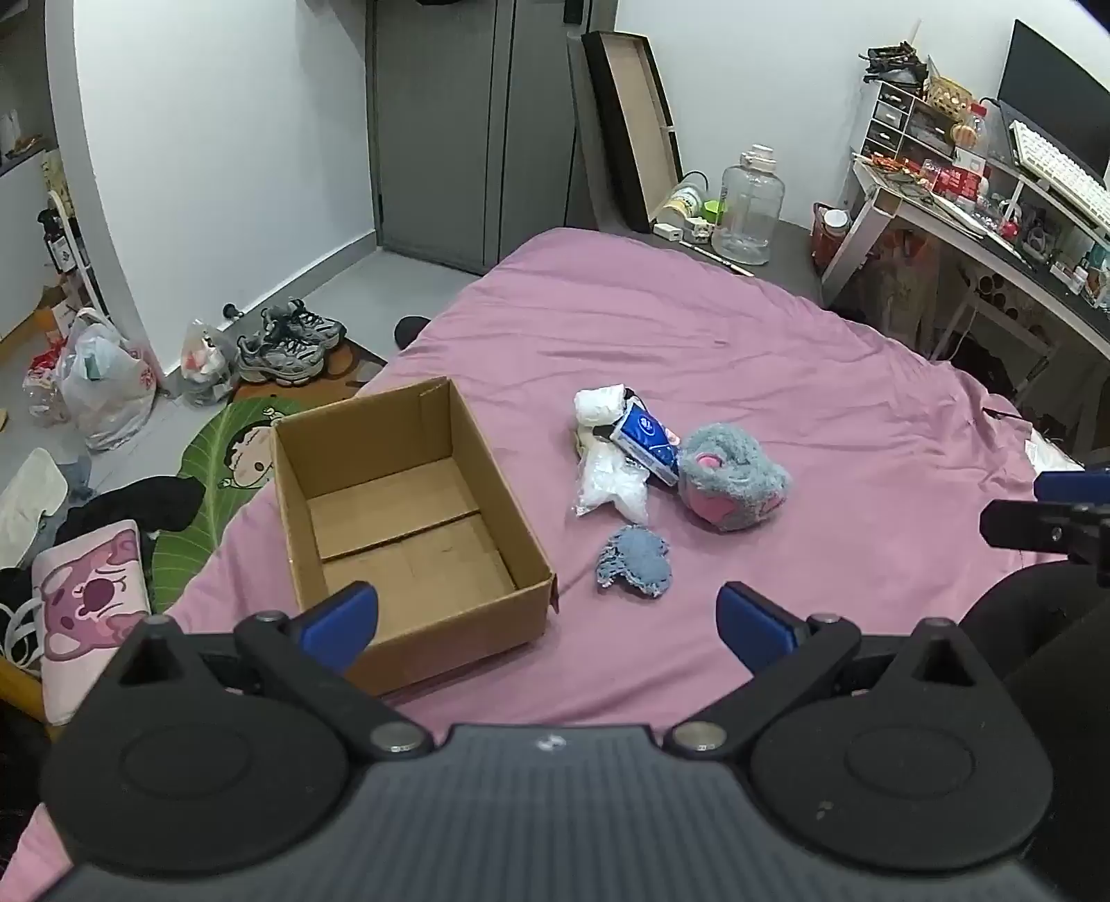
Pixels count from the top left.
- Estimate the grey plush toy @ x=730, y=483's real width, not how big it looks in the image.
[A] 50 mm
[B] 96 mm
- [B]
